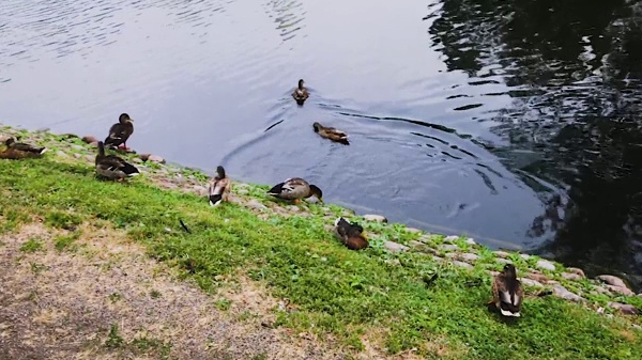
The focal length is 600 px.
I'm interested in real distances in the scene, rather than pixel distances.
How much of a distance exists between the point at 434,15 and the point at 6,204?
21526 millimetres

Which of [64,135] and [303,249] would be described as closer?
[303,249]

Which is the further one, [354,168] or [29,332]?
[354,168]

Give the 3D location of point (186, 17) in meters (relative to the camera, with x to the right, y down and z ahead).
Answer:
(-6.93, -8.39, 30.89)

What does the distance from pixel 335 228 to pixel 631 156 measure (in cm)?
789

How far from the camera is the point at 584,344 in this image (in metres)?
6.84

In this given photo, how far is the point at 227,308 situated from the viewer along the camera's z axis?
269 inches

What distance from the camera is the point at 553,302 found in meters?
7.69

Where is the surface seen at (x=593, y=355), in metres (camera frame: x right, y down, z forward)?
(3.03, 1.95, 6.70)

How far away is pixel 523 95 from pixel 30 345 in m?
14.4

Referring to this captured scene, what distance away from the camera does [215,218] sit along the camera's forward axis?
9021 millimetres

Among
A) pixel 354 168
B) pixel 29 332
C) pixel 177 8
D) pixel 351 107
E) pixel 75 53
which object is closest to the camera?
pixel 29 332

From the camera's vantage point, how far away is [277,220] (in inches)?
386

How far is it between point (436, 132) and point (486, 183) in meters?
2.77

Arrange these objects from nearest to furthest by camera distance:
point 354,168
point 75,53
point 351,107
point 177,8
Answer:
1. point 354,168
2. point 351,107
3. point 75,53
4. point 177,8

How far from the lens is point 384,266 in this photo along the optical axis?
325 inches

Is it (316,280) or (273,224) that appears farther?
(273,224)

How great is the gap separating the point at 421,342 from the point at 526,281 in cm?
293

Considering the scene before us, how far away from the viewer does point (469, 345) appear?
6564 mm

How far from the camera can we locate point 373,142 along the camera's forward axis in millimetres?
15925

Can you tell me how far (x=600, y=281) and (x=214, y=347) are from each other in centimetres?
660

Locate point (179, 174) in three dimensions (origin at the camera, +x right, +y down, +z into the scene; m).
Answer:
(-3.18, -0.12, 13.40)

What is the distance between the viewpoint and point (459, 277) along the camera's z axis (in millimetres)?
8260
